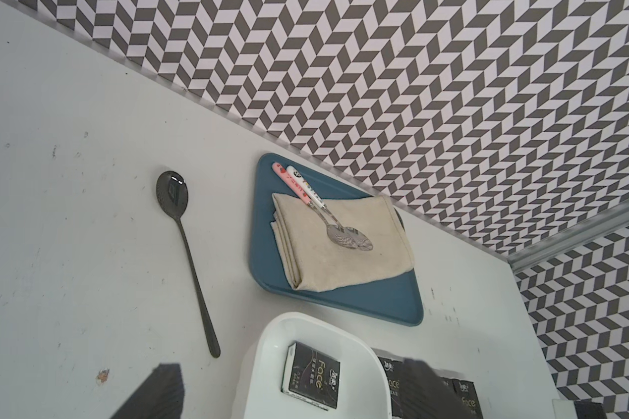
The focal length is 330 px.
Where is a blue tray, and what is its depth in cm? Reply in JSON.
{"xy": [387, 299], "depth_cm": 52.4}
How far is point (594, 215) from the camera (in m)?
0.727
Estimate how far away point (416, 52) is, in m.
0.494
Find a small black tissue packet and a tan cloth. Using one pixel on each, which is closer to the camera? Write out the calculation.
Small black tissue packet: at (312, 369), depth ~ 37.4 cm
Tan cloth: at (321, 266), depth ~ 46.6 cm
Compare the depths: 37.4 < 46.6
Answer: small black tissue packet
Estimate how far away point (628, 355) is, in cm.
62.7
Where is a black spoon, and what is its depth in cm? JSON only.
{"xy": [169, 188], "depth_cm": 42.0}
